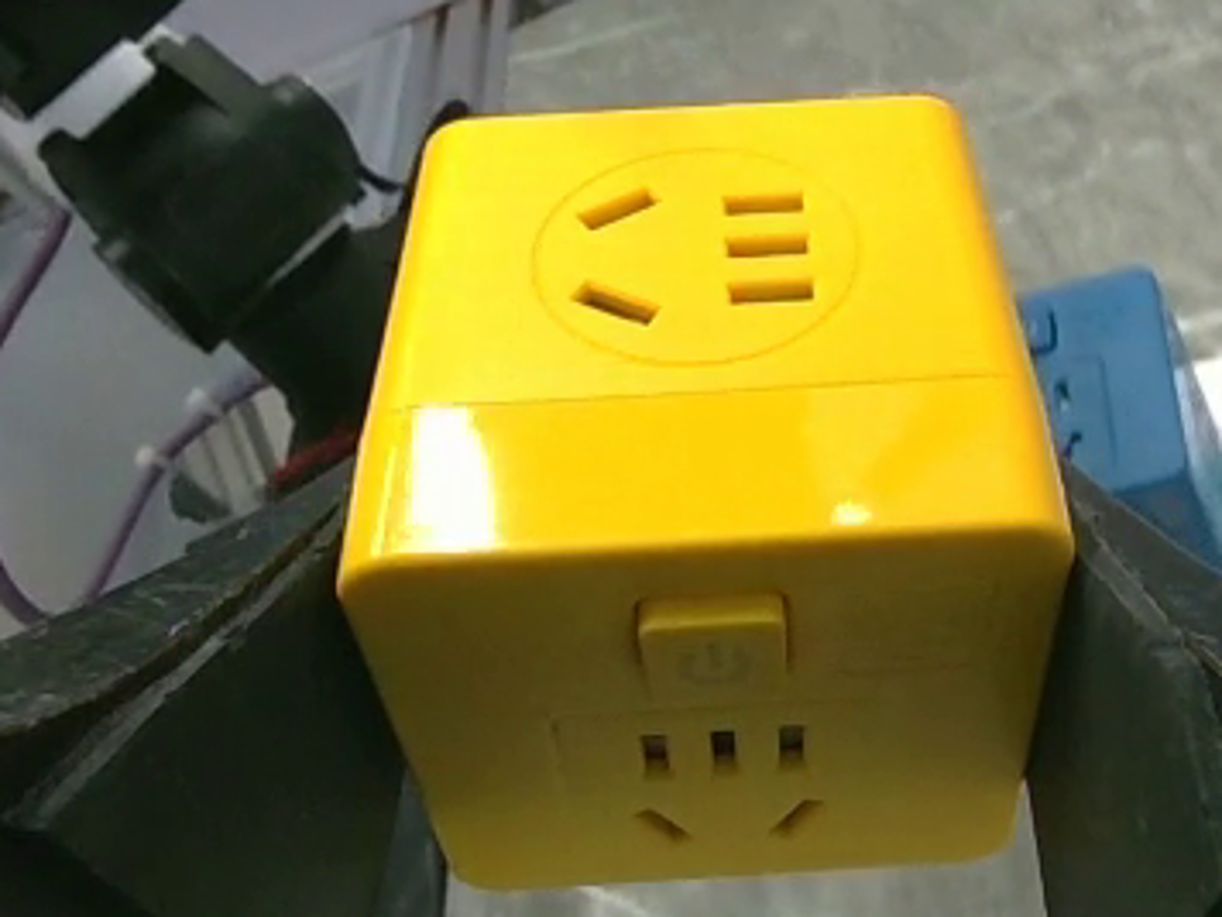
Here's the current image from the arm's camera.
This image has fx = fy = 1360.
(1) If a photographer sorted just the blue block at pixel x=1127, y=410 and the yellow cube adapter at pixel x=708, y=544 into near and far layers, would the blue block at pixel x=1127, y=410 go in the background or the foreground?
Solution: the background
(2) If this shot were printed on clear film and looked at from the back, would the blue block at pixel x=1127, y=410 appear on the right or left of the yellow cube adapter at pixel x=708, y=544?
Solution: left
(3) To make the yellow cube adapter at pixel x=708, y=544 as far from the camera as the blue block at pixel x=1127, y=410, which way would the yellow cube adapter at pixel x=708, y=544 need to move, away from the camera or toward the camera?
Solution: away from the camera
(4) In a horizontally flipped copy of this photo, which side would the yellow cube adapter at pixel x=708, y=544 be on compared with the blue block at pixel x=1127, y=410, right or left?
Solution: right
